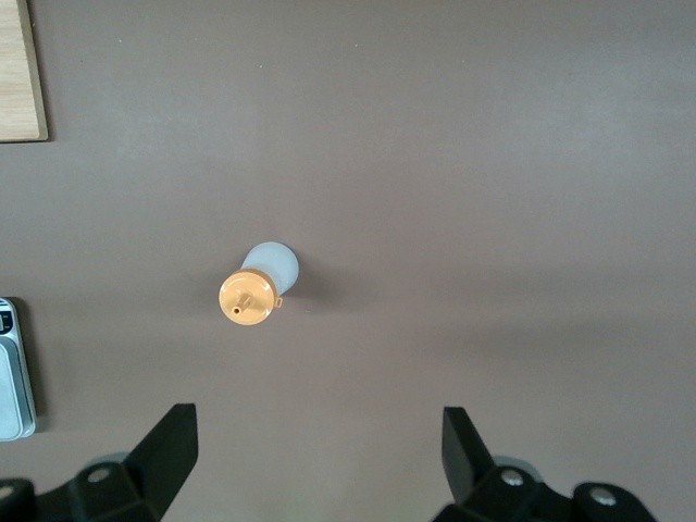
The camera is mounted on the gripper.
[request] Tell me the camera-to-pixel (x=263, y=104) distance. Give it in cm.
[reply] about 52.2 cm
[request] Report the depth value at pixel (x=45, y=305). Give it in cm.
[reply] about 57.4 cm
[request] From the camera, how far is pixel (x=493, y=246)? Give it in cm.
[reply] about 54.9 cm
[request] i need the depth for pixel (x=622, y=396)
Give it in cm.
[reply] about 58.4 cm
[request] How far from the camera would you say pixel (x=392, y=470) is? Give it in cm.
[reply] about 61.2 cm
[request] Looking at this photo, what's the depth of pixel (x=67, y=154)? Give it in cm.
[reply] about 53.7 cm
